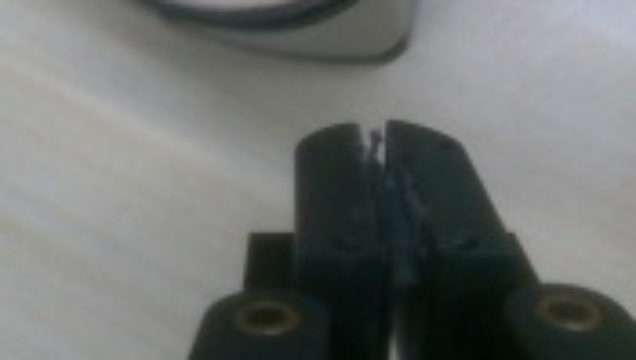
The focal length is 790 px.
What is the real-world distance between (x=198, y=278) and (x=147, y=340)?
0.051 ft

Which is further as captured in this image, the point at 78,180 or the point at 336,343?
the point at 78,180

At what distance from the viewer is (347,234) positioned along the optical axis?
0.080 metres

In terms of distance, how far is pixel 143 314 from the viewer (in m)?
0.153

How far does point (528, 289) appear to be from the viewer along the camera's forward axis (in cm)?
7.6

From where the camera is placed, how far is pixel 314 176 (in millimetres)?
90

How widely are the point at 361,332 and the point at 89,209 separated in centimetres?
9.0

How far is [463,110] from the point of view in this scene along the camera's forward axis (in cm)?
14.7

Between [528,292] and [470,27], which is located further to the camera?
[470,27]

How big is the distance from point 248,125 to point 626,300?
0.251 feet

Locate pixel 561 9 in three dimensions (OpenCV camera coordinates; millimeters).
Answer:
(45, -32, 146)

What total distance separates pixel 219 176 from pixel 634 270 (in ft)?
0.256

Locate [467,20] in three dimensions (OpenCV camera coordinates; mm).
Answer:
(28, -30, 147)

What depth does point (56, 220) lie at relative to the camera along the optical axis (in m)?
0.154

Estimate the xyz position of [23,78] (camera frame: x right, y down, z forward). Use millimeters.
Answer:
(-58, -20, 154)

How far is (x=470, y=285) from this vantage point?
7.6cm

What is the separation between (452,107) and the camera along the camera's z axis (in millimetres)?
148

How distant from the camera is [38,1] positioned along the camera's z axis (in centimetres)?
15.3

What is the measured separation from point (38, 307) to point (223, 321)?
0.096 metres

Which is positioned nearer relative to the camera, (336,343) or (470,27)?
(336,343)

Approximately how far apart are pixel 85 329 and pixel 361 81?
71 millimetres
